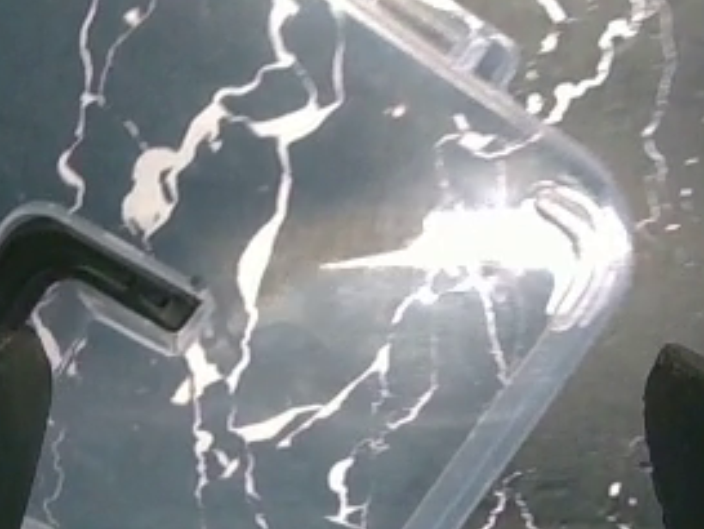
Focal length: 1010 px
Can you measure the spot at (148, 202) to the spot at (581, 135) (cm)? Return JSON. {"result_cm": 10.1}
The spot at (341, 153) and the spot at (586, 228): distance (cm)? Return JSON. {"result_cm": 6.3}
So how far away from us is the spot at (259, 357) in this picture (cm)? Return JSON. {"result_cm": 24.1}
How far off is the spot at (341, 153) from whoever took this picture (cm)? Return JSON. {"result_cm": 22.8}
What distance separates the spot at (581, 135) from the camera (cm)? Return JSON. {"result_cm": 23.6}
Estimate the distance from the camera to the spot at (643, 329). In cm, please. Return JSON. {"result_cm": 25.5}
